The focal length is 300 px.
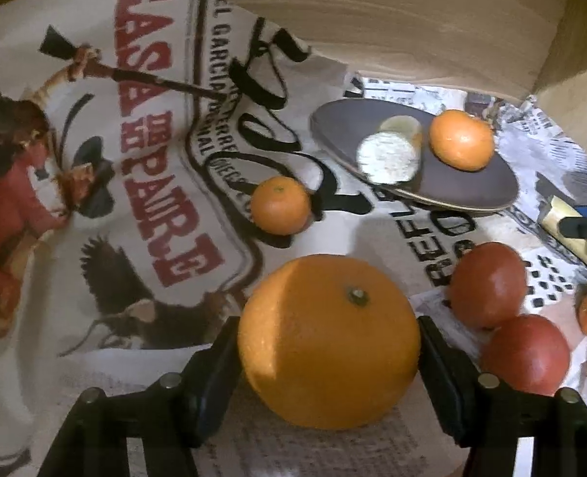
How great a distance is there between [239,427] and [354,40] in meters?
0.361

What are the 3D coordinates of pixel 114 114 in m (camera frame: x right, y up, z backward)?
(-0.126, 0.084, -0.165)

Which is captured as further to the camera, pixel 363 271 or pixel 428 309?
pixel 428 309

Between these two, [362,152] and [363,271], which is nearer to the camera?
[363,271]

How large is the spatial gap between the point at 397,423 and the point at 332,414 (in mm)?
50

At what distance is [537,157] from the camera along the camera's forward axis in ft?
1.034

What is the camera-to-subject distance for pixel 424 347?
0.092 meters

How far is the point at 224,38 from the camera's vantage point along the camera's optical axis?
166 millimetres

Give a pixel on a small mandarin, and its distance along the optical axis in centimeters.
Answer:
(281,206), 16.2 centimeters

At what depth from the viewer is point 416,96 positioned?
0.337m

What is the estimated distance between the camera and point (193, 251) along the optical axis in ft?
0.536

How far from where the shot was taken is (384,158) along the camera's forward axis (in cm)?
15.3

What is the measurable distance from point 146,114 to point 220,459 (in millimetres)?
203

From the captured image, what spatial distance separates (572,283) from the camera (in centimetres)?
16.3

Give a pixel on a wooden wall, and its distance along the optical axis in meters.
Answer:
[379,19], 0.262 meters

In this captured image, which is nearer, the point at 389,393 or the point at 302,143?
the point at 389,393

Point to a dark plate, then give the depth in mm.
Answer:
(466, 179), 225 mm

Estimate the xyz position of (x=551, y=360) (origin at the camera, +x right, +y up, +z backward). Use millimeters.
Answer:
(112, -55, -86)

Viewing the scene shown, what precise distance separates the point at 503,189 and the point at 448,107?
0.201 meters

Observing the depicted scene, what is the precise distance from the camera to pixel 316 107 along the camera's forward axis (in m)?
0.278
